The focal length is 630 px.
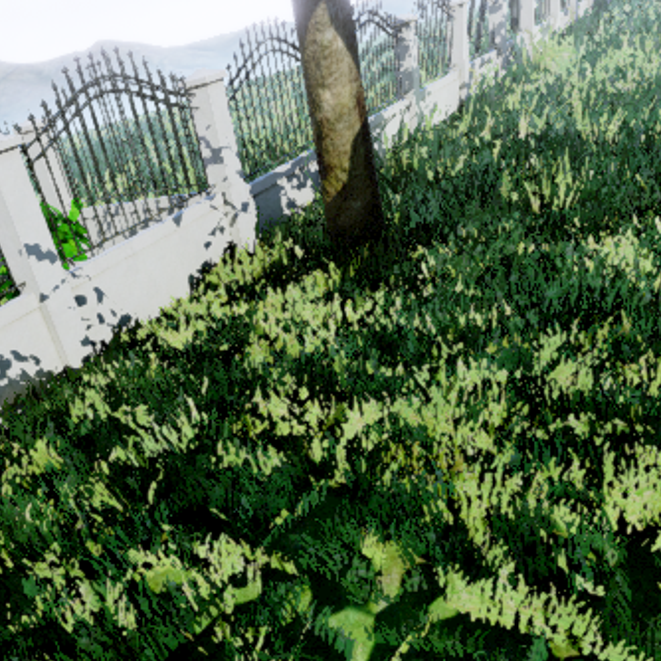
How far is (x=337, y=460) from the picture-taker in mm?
4006

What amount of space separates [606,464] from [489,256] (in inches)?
126

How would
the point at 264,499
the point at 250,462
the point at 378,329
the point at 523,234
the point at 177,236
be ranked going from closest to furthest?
the point at 264,499 → the point at 250,462 → the point at 378,329 → the point at 523,234 → the point at 177,236

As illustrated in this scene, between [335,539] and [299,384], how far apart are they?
57.2 inches

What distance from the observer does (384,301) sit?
6.20 m

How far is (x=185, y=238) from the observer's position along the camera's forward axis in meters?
7.93

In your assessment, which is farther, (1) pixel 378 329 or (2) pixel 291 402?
(1) pixel 378 329

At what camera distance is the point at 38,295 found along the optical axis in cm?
587

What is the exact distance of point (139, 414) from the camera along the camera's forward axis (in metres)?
5.00

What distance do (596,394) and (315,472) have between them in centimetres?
178

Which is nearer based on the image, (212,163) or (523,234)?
(523,234)

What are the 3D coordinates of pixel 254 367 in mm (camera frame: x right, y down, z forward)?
(-636, 310, 5157)

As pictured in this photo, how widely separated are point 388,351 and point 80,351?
315 cm

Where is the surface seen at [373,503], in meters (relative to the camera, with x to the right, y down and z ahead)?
(0.23, 0.99, 3.58)

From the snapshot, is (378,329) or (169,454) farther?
(378,329)

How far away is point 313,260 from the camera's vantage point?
7.85m

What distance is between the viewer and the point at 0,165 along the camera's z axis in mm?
5472

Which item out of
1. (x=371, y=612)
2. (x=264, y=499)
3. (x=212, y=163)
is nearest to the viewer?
(x=371, y=612)

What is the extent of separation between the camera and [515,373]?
4.66 metres

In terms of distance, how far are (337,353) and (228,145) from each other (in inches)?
163

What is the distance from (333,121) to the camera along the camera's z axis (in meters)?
6.85

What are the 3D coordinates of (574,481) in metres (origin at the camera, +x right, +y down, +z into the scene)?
(1.28, 0.84, 3.60)

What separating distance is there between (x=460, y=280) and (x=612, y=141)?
5.24m
